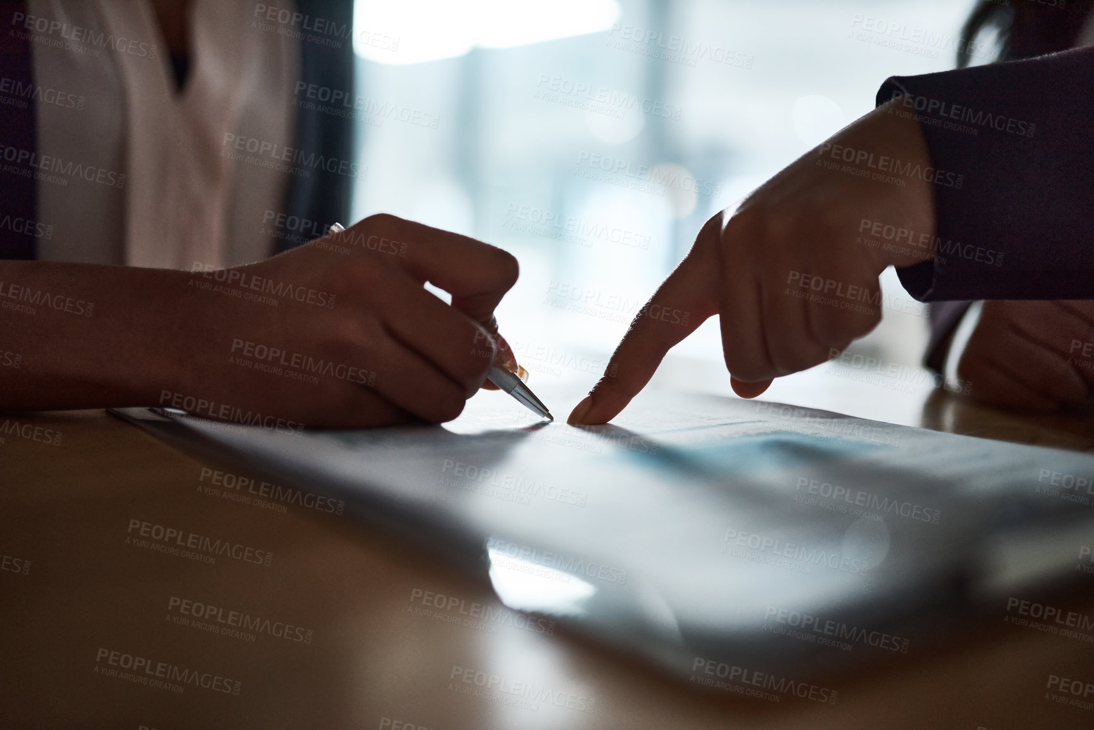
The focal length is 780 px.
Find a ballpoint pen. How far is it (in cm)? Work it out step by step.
Position in the image: (498, 372)
Edge pixels: (332, 225), (553, 418)
Span in pixels = sqrt((553 - 332)^2 + (418 - 225)^2) = 293 px
Real span ≈ 10.5 cm
Distance from the camera = focal length * real span / span in pixels = 780 * 10.5 / 293 = 28.0 cm
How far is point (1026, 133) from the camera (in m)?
0.213
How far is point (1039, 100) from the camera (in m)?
0.214
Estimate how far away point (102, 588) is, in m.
0.138
